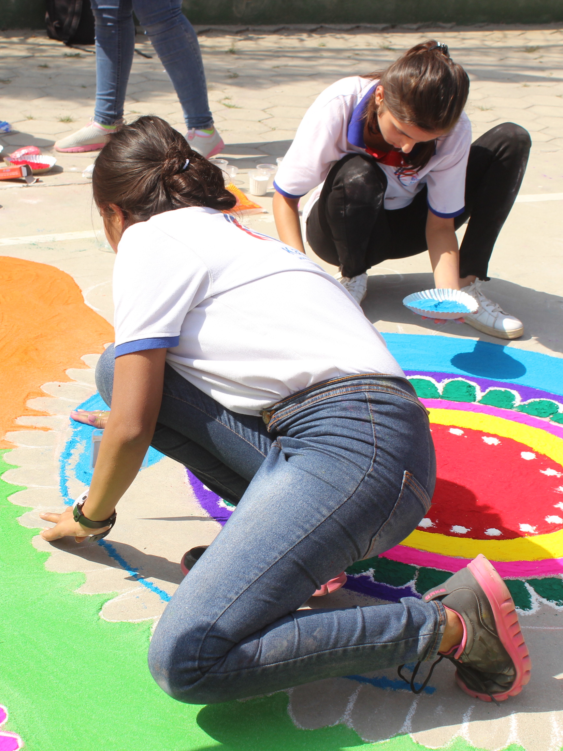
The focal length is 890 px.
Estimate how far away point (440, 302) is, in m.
2.66
